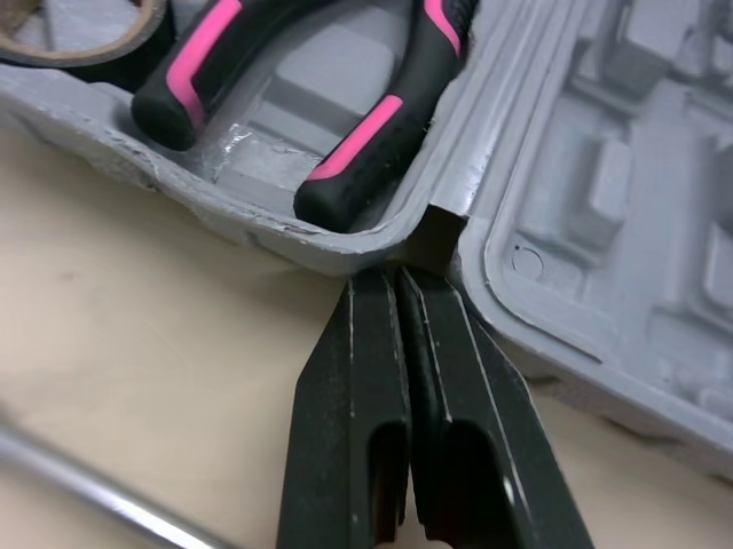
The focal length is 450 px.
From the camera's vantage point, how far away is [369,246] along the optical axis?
3.11 inches

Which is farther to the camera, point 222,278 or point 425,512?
point 222,278

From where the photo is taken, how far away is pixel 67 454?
8.1cm

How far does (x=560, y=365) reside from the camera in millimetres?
77

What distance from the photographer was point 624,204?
0.10 metres

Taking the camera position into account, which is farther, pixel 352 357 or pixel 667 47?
pixel 667 47

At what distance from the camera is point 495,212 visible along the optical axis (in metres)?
0.09

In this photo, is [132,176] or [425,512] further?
[132,176]

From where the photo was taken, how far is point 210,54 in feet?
0.29

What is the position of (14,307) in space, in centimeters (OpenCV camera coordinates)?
(-7.4, 0.7, 9.2)

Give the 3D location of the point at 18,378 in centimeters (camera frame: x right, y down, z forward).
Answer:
(-6.8, 2.0, 8.6)

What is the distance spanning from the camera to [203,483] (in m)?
0.08

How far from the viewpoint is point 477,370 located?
0.06m

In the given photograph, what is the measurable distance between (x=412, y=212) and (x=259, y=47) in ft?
0.19

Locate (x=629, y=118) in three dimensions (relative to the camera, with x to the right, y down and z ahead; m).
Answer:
(0.074, -0.044, 0.125)

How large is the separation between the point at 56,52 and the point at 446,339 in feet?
0.31

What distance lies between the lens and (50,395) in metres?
0.09

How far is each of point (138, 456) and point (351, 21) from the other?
0.369 feet

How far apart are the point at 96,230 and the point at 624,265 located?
0.12 meters

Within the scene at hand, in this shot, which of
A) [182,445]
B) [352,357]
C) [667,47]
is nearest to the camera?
[352,357]

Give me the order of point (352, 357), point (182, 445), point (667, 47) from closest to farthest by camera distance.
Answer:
point (352, 357), point (182, 445), point (667, 47)

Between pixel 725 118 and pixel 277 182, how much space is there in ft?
0.44

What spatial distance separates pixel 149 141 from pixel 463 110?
6.6 cm
